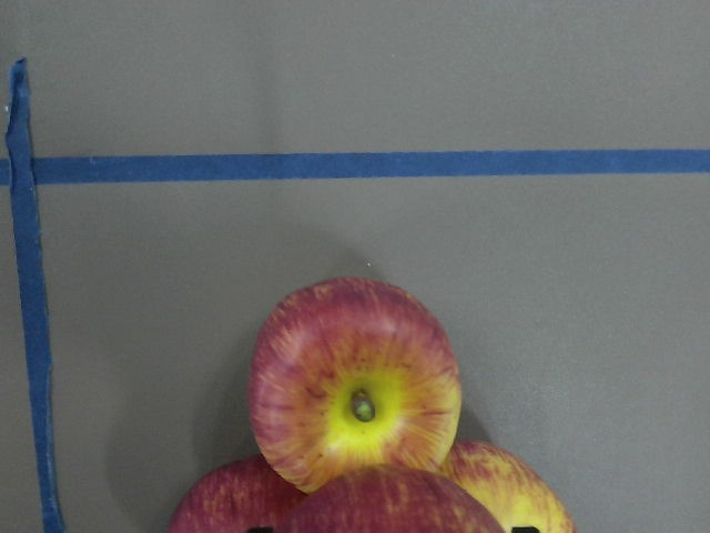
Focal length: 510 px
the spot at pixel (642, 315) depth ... 21.2 centimeters
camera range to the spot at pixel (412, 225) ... 20.0 centimeters
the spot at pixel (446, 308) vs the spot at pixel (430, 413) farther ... the spot at pixel (446, 308)
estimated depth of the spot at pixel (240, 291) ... 19.7 centimeters
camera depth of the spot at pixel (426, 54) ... 19.5 centimeters
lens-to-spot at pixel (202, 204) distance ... 19.3 centimeters
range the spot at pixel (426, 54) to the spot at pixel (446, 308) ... 9.7 centimeters
